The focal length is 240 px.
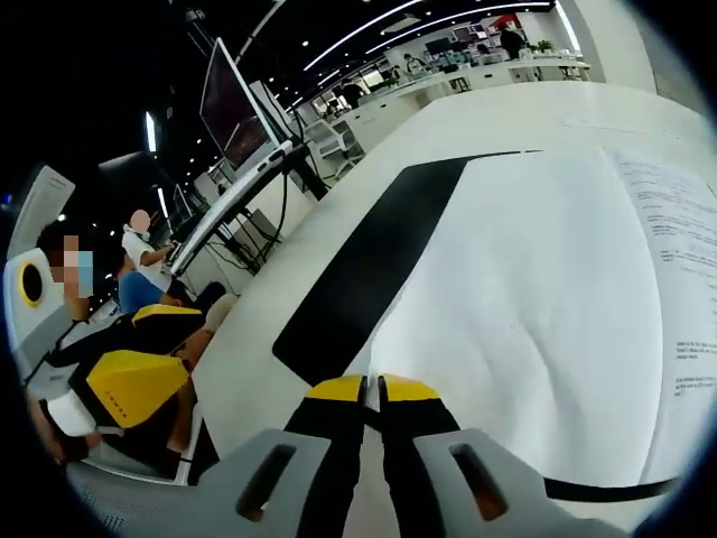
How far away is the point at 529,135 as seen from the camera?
9.46 inches

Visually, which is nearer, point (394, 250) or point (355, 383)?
point (355, 383)

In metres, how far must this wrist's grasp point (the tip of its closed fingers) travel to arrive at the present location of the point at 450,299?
0.070

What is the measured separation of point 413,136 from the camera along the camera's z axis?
465 millimetres

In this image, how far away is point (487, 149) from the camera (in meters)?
0.263

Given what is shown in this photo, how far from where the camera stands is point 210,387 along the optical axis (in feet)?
0.752

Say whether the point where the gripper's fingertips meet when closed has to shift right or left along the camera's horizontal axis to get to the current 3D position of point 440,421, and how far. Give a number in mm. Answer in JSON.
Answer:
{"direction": "right", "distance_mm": 21}

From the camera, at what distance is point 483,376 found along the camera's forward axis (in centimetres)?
10.2

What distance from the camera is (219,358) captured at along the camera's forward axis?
26.3 cm

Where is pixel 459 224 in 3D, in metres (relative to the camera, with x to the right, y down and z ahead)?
(0.080, -0.043, 0.193)

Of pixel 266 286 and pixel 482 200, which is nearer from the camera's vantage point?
pixel 482 200

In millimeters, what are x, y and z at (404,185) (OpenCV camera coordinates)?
(50, -120, 304)

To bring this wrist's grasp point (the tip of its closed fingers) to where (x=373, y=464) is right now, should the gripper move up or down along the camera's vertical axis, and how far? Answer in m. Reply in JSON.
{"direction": "down", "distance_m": 0.045}

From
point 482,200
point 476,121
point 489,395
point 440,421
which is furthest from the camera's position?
point 476,121

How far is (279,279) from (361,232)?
0.429ft

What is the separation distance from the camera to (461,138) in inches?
13.12

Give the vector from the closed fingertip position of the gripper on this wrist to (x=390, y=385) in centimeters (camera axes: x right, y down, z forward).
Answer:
(0.6, -1.1, -2.6)

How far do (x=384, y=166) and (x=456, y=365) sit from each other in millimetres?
379

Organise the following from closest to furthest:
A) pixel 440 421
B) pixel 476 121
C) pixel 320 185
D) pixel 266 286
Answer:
pixel 440 421, pixel 266 286, pixel 476 121, pixel 320 185

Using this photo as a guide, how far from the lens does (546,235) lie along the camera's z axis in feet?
0.432

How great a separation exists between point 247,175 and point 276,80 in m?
5.485

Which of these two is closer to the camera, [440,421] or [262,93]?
[440,421]

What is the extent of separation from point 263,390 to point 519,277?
223 mm

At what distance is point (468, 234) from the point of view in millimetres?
178

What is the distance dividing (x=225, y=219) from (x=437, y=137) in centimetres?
40.3

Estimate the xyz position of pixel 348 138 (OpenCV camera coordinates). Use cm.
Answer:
(-24.3, -172.8, 266.0)

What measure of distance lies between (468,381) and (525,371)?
3.1 cm
